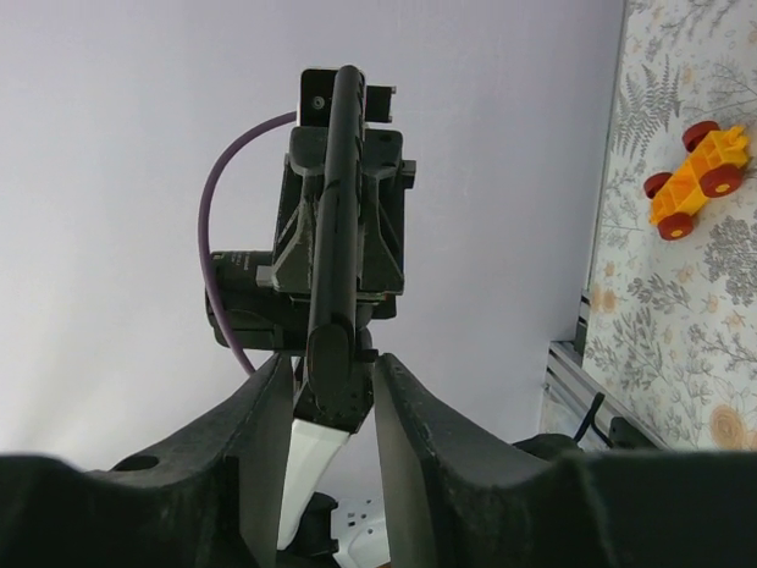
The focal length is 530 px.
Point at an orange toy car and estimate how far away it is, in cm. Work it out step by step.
Pixel: (706, 177)
Endpoints: (650, 221), (743, 128)
Span in the image = sqrt((743 - 650)^2 + (221 - 128)^2) = 132 px
Real span ≈ 11.2 cm
Distance = focal length * real span / span in the image = 530 * 11.2 / 132 = 45.0 cm
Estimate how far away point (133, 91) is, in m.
0.702
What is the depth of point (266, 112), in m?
0.711
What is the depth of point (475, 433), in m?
0.088
